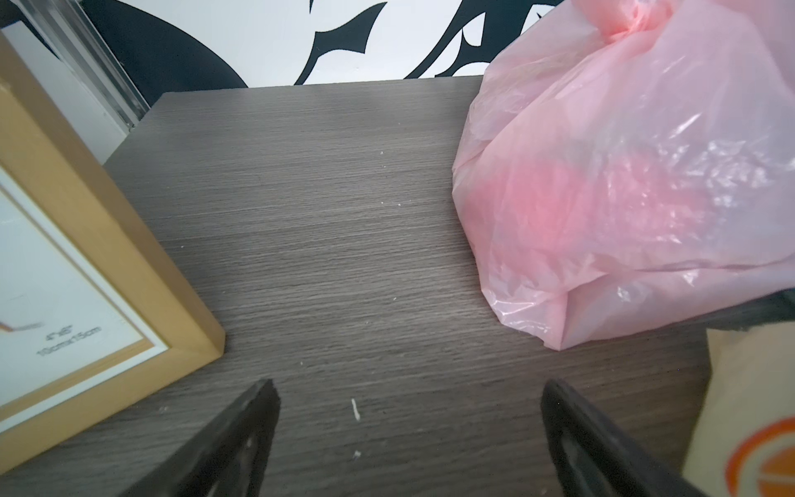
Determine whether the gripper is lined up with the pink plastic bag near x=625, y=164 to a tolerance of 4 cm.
no
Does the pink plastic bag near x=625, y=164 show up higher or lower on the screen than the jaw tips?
higher
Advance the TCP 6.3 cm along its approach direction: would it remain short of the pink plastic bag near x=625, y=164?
no
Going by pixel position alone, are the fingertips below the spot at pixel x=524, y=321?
yes
